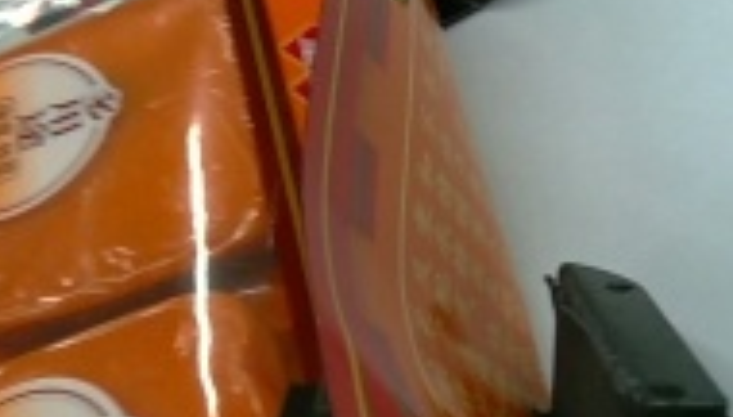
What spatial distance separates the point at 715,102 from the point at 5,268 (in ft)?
0.380

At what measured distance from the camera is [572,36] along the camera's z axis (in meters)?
0.160

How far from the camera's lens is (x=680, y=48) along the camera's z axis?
0.150m

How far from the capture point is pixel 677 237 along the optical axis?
127 mm

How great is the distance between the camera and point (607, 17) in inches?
6.31

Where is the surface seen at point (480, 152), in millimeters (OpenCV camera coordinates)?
(20, -10, 150)

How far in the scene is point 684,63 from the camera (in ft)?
0.484

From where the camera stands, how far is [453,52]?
0.168m

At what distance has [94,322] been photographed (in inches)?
4.59

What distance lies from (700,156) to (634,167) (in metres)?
0.011

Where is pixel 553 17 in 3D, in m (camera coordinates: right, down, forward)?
(0.037, -0.037, 0.165)

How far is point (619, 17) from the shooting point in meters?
0.159

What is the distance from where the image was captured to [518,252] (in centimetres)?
13.4

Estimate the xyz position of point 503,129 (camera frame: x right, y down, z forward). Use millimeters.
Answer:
(25, -14, 152)
